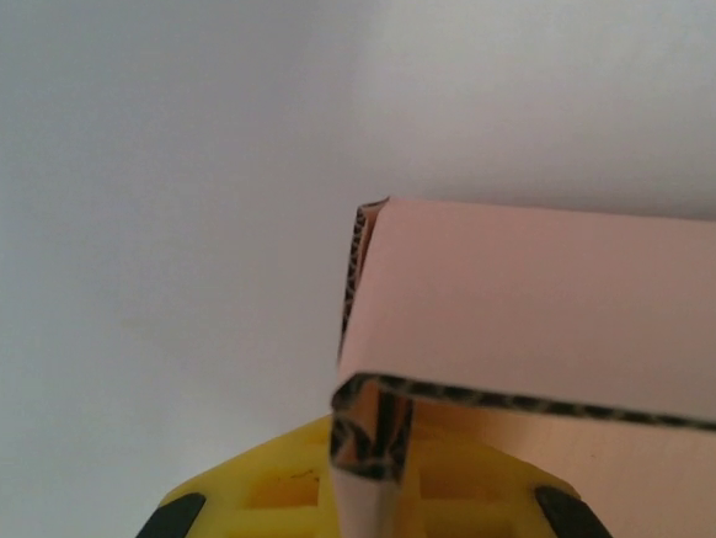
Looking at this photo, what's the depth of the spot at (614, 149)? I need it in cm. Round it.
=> 7
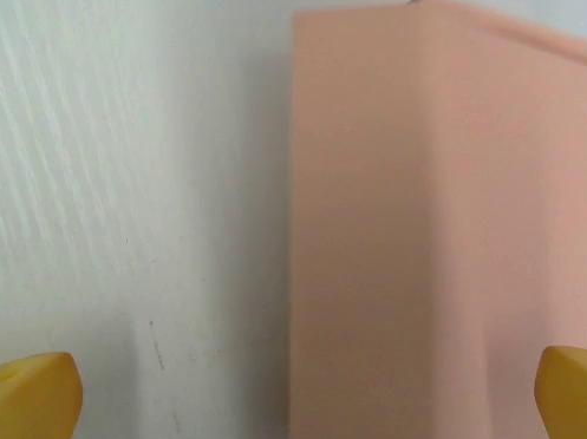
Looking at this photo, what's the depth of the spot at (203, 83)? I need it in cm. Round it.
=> 13
